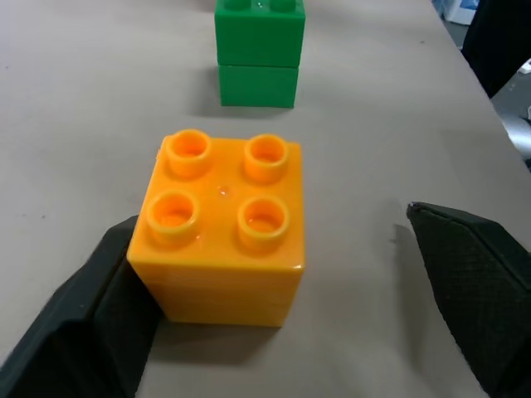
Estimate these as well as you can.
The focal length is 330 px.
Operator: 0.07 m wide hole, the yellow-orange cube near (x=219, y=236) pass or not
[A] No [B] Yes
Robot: [B]
